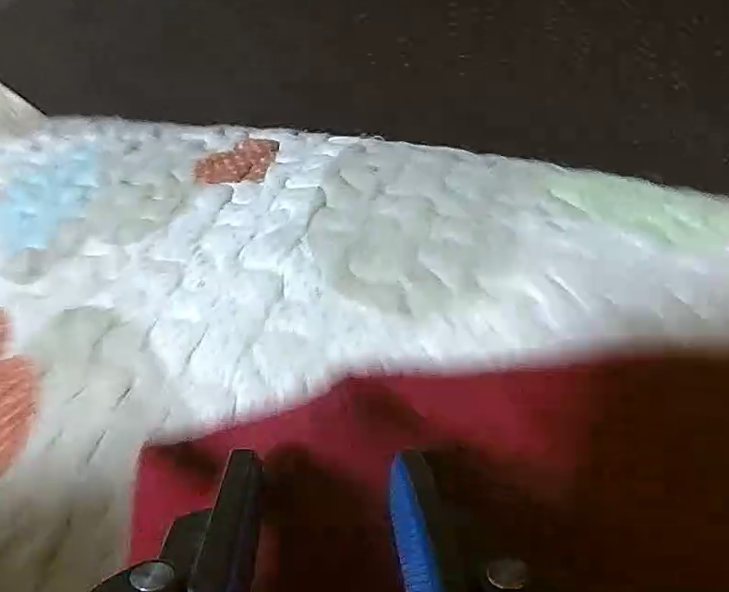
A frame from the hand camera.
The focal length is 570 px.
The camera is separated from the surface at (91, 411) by 185 mm.
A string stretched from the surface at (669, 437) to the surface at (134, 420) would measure 166 mm.
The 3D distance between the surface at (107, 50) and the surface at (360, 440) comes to 288 mm.
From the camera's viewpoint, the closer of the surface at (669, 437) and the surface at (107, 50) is the surface at (669, 437).
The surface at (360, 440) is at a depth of 150 mm.
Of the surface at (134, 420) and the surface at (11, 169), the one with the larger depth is the surface at (11, 169).
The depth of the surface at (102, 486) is 169 mm.
